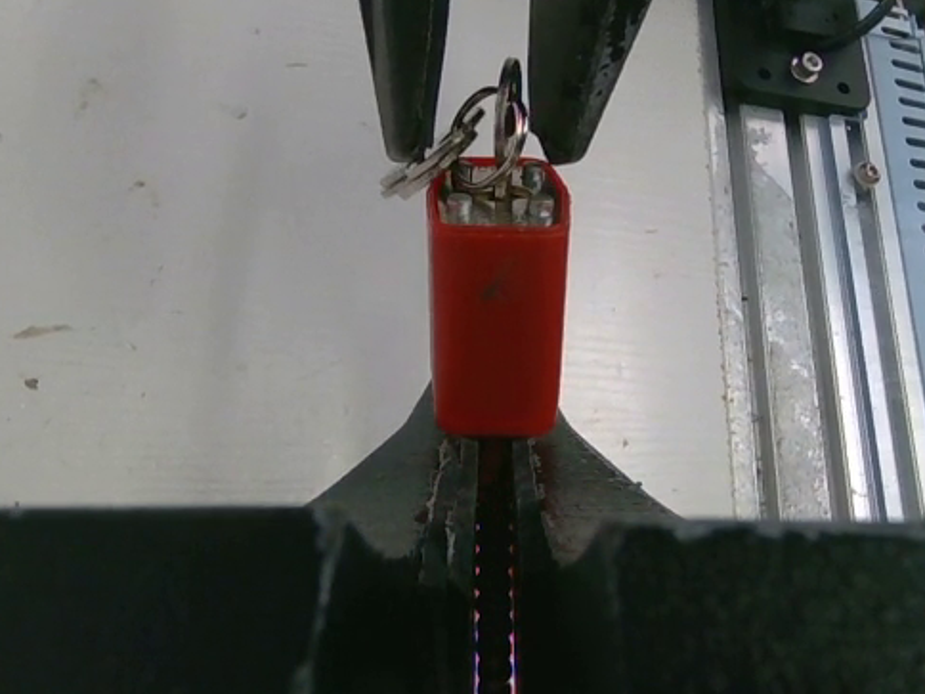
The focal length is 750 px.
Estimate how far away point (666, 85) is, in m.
0.319
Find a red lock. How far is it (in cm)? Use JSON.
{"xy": [497, 264], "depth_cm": 9.2}
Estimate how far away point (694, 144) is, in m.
0.313
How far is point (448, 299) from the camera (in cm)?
9.4
